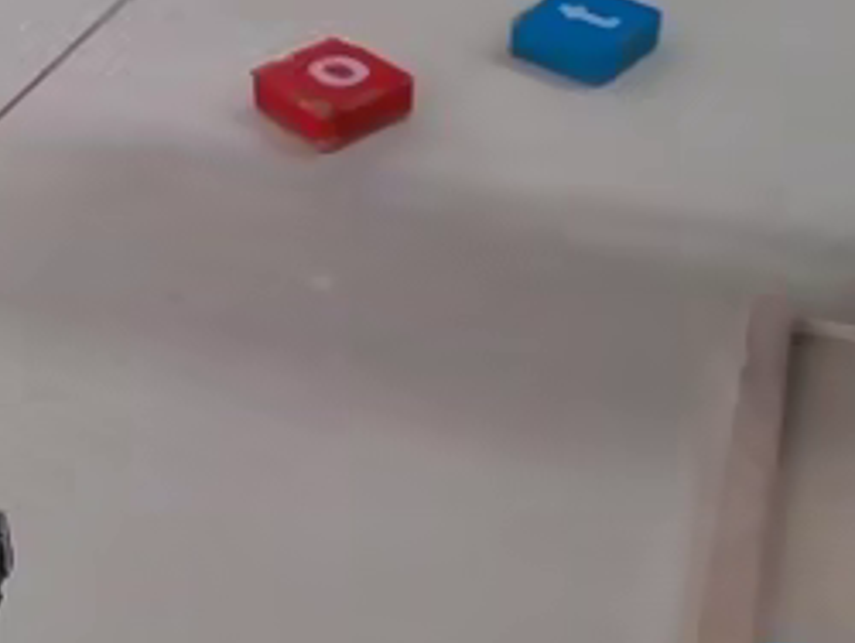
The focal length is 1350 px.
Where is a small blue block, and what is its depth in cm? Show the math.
Position in the image: (589, 32)
Edge pixels: (526, 12), (646, 54)
Apparent size = √((646 - 526)² + (54 - 12)²) = 127 px
Physical size ≈ 3.4 cm
Depth = focal length · physical size / apparent size = 1350 · 3.4 / 127 = 36.1 cm
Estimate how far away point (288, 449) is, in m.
0.25
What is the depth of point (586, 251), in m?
0.29
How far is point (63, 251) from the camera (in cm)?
29.6
